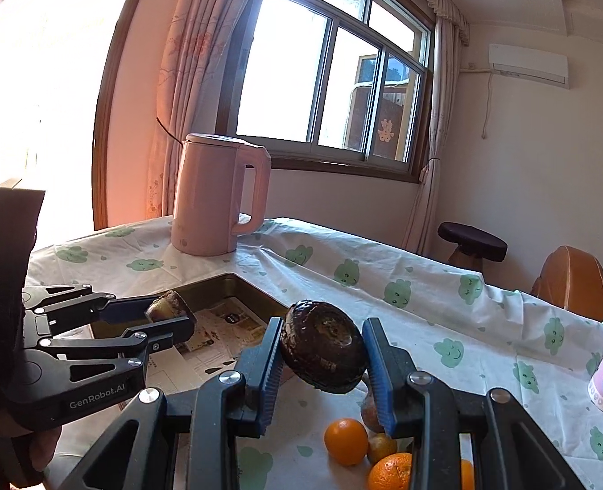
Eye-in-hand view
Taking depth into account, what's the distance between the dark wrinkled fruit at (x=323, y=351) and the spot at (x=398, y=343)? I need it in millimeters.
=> 264 mm.
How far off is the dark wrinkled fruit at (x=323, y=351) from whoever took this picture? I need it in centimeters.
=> 9.2 cm.
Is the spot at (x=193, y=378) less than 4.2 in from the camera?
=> No.
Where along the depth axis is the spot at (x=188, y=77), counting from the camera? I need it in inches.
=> 33.1 in.
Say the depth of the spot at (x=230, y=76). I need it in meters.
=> 1.035 m.
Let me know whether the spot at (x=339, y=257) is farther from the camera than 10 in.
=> Yes.
